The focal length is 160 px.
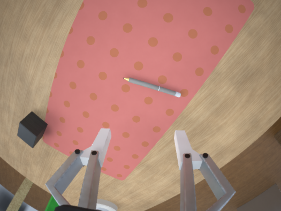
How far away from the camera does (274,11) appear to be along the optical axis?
15.2 centimetres

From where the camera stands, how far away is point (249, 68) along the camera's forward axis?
8.05 inches

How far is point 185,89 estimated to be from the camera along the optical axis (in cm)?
23.1

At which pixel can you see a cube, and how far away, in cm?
[31,129], 24.9 cm

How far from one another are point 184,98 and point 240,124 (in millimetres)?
128

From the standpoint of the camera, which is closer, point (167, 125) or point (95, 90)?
point (95, 90)

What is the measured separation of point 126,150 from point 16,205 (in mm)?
2066

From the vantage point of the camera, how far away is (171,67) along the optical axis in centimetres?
21.7

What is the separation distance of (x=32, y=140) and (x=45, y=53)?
16.7 centimetres

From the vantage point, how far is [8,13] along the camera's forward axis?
18.4 centimetres

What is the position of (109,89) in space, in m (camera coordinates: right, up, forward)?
(-0.049, 0.025, 0.241)

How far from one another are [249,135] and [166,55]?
0.768 ft

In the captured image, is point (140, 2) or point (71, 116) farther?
point (71, 116)

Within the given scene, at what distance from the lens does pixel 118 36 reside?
203mm

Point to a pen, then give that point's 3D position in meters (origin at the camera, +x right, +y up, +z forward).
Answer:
[153, 86], at (0.019, 0.027, 0.226)

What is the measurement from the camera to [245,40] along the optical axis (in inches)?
7.30

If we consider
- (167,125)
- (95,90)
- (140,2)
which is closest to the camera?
(140,2)

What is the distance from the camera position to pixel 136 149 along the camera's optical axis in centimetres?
29.5

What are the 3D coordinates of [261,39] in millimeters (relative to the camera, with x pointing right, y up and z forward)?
(190, 105, 179)
